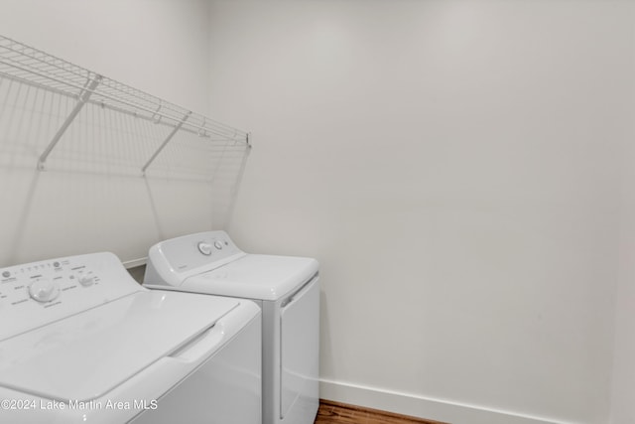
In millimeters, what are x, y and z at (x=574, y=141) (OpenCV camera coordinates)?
(1271, -348, 1538)

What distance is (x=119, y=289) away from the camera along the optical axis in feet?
3.95

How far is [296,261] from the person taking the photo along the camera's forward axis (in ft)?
5.67

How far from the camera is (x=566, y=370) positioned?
1.58 meters

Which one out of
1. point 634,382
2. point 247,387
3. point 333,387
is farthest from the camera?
point 333,387

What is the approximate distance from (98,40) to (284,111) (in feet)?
3.19

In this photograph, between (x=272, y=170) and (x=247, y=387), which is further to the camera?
(x=272, y=170)

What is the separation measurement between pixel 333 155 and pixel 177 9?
1.23 m

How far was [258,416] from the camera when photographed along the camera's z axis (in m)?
1.13

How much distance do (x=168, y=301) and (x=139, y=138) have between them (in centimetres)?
88

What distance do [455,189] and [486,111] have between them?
43 cm

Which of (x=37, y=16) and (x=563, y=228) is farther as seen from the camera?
(x=563, y=228)

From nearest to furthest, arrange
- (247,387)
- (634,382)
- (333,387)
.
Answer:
(247,387), (634,382), (333,387)

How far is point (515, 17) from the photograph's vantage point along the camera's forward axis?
1.59m

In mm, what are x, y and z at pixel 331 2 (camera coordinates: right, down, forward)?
(86, -1248, 1857)

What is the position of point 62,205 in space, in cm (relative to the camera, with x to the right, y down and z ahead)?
(-100, -3, 122)

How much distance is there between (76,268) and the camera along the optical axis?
3.71ft

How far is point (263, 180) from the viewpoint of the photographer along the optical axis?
79.9 inches

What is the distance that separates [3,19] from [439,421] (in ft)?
8.51

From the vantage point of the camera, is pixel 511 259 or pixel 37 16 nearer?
pixel 37 16

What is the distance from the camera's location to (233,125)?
6.78 ft

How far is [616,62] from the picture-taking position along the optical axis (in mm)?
1484

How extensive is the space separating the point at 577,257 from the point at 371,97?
1.36m
